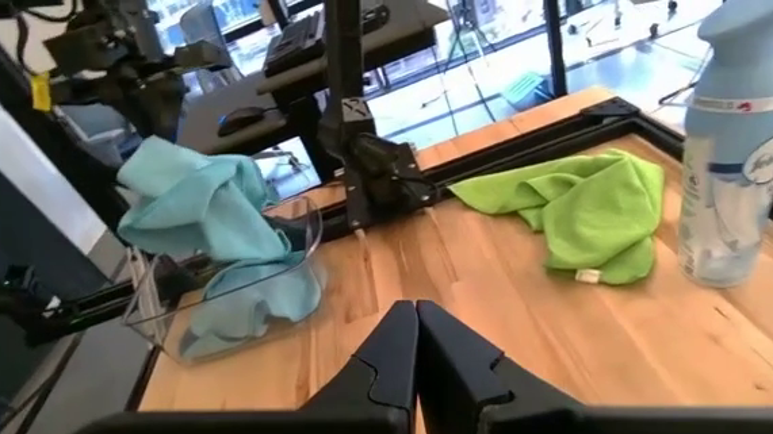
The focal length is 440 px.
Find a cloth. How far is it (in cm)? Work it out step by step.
Pixel: (205, 194)
Edges: (198, 249), (209, 155)
Apparent size = √((209 - 198)² + (249 - 155)²) = 95 px
Physical size ≈ 10.1 cm
Depth = focal length · physical size / apparent size = 440 · 10.1 / 95 = 46.8 cm
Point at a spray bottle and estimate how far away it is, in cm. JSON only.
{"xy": [738, 116], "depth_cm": 29.9}
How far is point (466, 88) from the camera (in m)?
3.233
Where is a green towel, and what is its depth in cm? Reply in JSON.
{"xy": [584, 198], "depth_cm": 49.8}
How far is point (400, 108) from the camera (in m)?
3.334
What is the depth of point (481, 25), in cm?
336.3
